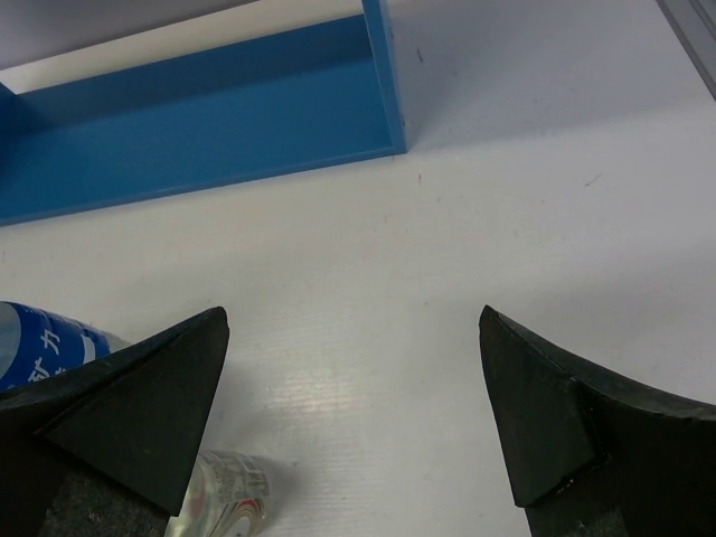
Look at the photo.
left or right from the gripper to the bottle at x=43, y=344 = left
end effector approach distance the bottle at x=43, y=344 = 3.8 centimeters
